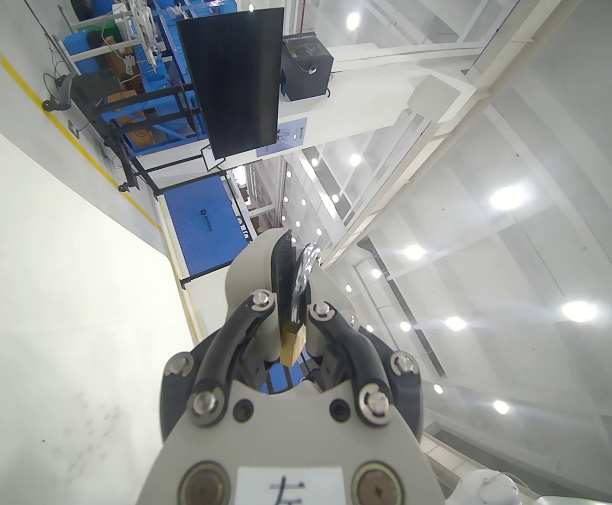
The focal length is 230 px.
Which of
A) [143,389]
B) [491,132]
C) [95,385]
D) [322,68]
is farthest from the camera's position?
[491,132]

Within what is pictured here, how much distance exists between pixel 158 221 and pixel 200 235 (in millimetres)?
595

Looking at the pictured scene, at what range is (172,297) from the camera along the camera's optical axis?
2.039ft

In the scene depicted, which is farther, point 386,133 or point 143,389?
point 386,133

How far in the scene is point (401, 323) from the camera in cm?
850.7

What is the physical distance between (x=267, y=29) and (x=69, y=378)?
2430 mm

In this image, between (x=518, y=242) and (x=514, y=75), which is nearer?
(x=514, y=75)

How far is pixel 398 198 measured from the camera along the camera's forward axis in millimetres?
7287

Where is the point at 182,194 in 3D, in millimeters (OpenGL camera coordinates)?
(-1816, 918, -3573)

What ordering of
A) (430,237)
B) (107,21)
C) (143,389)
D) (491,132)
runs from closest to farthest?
(143,389)
(107,21)
(491,132)
(430,237)

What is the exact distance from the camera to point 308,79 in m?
3.182

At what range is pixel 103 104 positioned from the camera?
1.891m

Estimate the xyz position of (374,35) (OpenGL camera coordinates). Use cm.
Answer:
(211.2, 596.0, -591.7)

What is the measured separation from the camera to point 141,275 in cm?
47.7

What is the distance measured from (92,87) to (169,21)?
226.5 cm

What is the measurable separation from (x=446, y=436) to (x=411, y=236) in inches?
270.32

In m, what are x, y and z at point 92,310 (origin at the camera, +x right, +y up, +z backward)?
(-0.273, -0.077, -0.290)

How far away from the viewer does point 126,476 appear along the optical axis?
0.235m

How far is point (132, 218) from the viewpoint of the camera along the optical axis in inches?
90.91

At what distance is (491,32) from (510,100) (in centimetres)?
144.0

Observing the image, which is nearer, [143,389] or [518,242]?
[143,389]

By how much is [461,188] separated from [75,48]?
753.1 cm

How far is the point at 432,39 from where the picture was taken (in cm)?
502.2
